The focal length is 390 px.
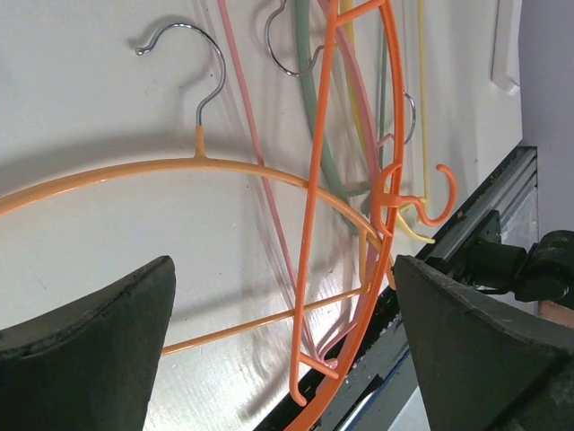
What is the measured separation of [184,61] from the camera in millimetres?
234

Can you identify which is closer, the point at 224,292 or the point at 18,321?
the point at 18,321

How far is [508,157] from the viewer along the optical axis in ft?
2.145

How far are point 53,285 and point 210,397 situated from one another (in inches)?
5.43

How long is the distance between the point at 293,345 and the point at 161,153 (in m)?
0.169

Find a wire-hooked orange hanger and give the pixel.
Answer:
(87,178)

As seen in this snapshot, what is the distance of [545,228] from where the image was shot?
768 mm

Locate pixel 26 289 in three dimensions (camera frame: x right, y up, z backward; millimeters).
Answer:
(-130, -37, -191)

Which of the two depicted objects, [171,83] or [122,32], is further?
[171,83]

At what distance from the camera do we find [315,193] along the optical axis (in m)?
0.279

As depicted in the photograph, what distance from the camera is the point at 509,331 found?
0.075m

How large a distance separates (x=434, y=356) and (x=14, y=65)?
213mm

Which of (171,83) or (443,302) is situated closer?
(443,302)

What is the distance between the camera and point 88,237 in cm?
20.8

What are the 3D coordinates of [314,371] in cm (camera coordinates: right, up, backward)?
(2.5, -14.4, -35.6)

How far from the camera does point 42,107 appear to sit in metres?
0.188

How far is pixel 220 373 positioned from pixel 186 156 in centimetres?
15.7

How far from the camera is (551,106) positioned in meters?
0.660
